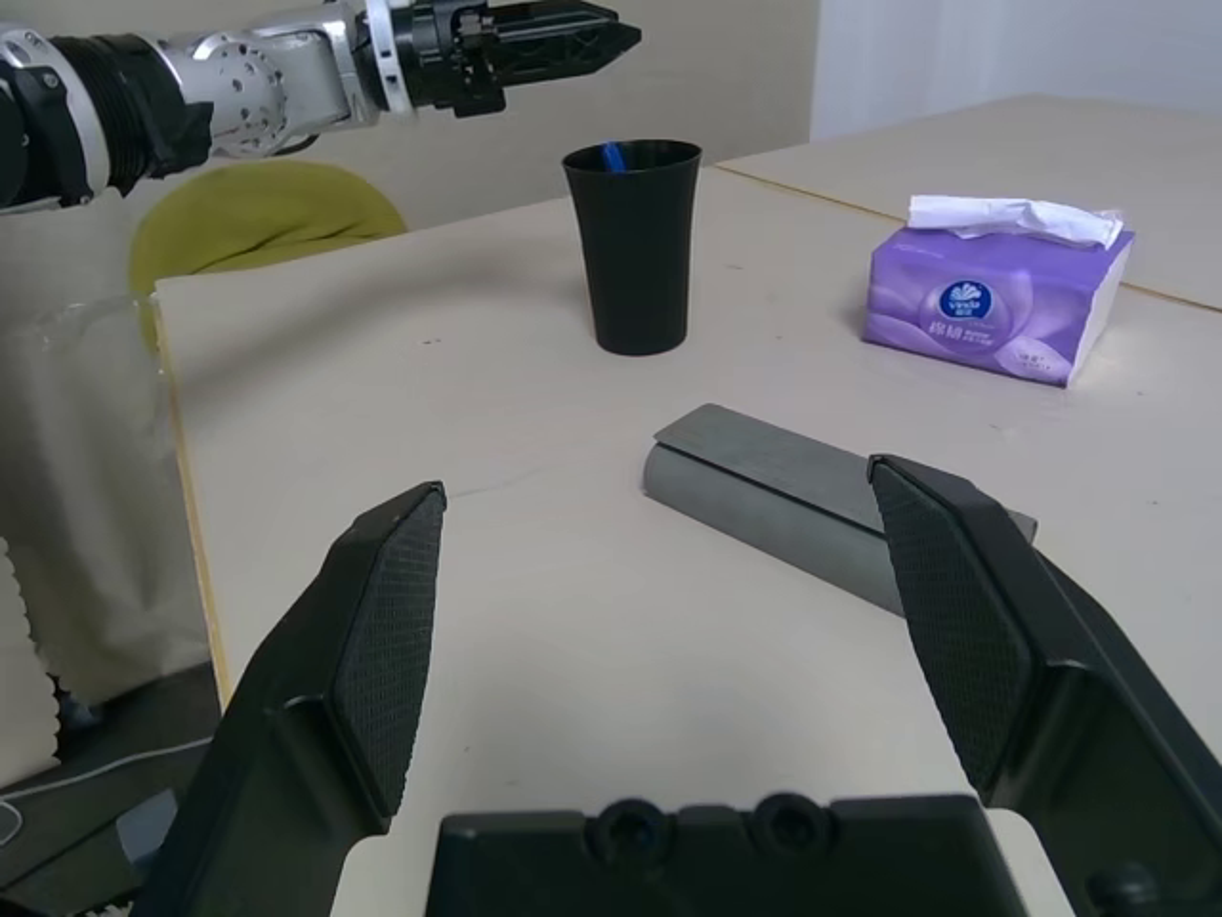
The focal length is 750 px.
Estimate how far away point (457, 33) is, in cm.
39.6
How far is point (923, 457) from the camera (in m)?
0.354
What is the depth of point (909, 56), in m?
1.304
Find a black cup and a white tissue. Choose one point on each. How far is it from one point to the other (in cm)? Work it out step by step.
Black cup: pixel (634, 211), depth ≈ 40.4 cm
White tissue: pixel (969, 218), depth ≈ 41.0 cm
Gap across the image ≈ 18.4 cm
Depth gap = 41.0 − 40.4 = 0.6 cm
Straight-line distance = √(gap across the image² + depth gap²) = √(18.4² + 0.6²) = 18.4 cm
